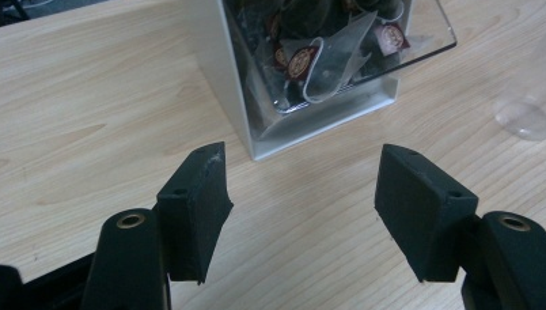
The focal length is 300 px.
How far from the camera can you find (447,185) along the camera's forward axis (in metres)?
0.075

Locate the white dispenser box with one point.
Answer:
(222,82)

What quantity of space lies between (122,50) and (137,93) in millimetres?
68

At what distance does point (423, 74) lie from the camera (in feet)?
0.915

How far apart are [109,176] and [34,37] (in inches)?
8.44

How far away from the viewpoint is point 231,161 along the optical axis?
22.3 centimetres

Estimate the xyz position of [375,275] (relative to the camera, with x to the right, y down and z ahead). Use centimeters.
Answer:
(6.2, 7.3, 17.8)

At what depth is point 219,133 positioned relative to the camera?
0.781 ft

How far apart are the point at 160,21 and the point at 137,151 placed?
17.7 cm

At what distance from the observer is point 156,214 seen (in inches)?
2.84

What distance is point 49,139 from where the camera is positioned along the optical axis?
235 mm

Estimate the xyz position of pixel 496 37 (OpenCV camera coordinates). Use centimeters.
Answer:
(24.0, -12.6, 31.2)

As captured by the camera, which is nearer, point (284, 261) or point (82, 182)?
point (284, 261)

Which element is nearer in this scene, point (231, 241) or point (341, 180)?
point (231, 241)

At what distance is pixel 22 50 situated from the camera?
0.297m

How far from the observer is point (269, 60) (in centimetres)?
17.1

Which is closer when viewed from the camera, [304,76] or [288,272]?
[304,76]

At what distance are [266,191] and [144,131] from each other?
0.373ft
